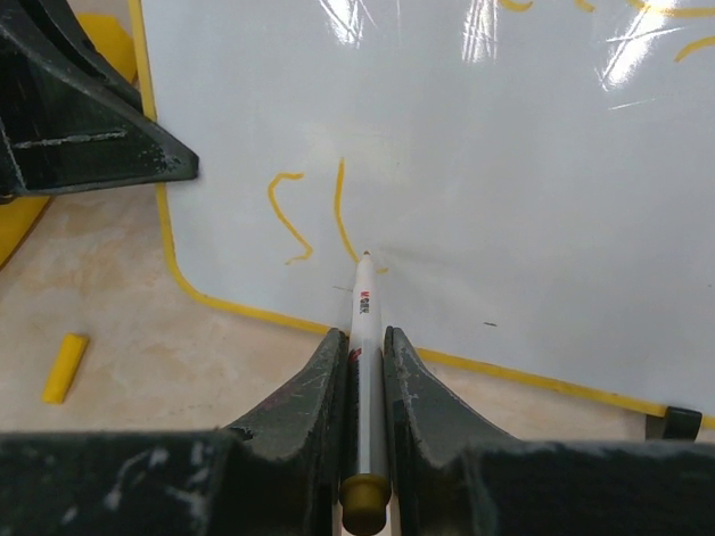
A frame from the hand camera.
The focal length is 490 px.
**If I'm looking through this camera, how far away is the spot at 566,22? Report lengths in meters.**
about 0.161 meters

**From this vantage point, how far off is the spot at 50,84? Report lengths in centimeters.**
about 22.5 centimeters

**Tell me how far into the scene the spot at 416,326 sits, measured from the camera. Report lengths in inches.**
about 9.2 inches

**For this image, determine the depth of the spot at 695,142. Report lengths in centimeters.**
about 16.2 centimeters

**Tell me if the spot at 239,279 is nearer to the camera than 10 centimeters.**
no

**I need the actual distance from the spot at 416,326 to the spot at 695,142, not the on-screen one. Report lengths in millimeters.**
about 134 millimeters

